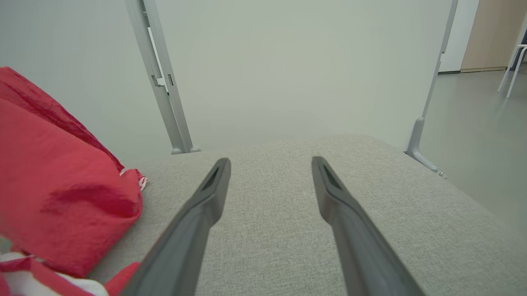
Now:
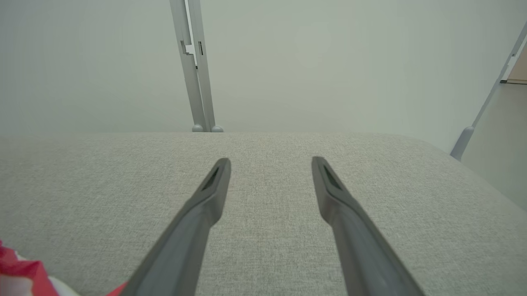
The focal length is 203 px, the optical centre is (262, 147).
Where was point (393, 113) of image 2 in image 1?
[350, 115]
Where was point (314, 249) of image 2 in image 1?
[268, 229]
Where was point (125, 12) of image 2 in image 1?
[97, 56]
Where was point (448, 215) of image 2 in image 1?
[375, 190]
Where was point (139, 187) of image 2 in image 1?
hidden
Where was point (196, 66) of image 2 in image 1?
[167, 93]
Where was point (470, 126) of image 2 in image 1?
[420, 117]
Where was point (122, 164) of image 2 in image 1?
hidden
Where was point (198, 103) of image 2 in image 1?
[174, 128]
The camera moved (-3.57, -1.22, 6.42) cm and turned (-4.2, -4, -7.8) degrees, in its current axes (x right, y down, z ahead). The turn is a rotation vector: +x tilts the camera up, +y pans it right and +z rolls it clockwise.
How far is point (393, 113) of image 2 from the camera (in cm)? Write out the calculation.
In image 1: (350, 115)
Lens distortion: small
With the camera's turn undone = (350, 115) rotated by (4.2, 4, 7.8) degrees = (373, 112)
Parallax in x = 373 − 393 = -20 px
Pixels from centre = 373 − 262 = 111 px
Depth = (focal length × move right − pixels from centre × move ahead) ÷ parallax = (203 × (-3.57) − 111 × 6.42) ÷ (-20) = (-724.71 − 712.62) ÷ (-20) = -1437.33 ÷ (-20) = 71.9 cm
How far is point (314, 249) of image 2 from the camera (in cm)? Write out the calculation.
In image 1: (268, 229)
Lens distortion: small
With the camera's turn undone = (268, 229) rotated by (4.2, 4, 7.8) degrees = (272, 213)
Parallax in x = 272 − 314 = -42 px
Pixels from centre = 272 − 262 = 10 px
Depth = (focal length × move right − pixels from centre × move ahead) ÷ parallax = (203 × (-3.57) − 10 × 6.42) ÷ (-42) = (-724.71 − 64.2) ÷ (-42) = -788.91 ÷ (-42) = 18.8 cm
